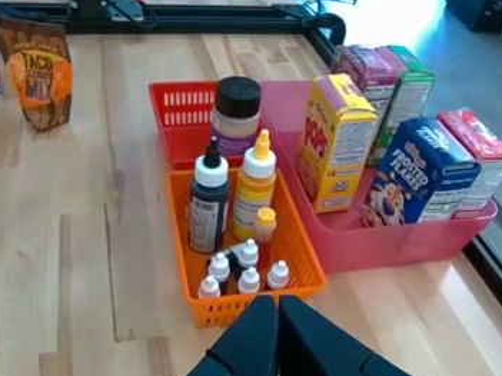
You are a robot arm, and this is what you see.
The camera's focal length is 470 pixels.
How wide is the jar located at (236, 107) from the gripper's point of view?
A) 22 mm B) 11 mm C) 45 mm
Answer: C)
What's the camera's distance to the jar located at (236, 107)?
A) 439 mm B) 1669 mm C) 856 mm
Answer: A)
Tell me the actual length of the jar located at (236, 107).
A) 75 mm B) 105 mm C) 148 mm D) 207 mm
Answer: A)
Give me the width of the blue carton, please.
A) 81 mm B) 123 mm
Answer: A)
